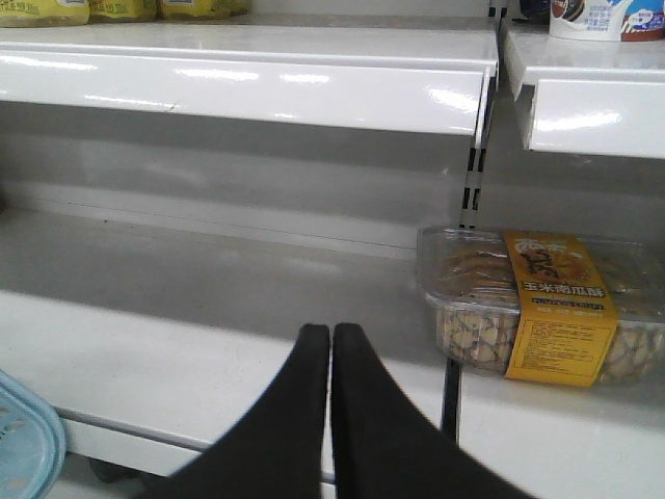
From the lens, the surface at (149, 317) is about 577 millimetres away.
A straight line from the surface at (520, 82) to the surface at (497, 326) would be 273 millimetres long.
The camera sees the surface at (296, 420) at a depth of 77 millimetres.
From the surface at (328, 367) to the surface at (296, 420) it is 20 millimetres.
Looking at the surface at (520, 82) and the surface at (575, 440), the camera sits closer to the surface at (520, 82).
The estimated depth of the surface at (328, 367) from the camera is 96 millimetres.
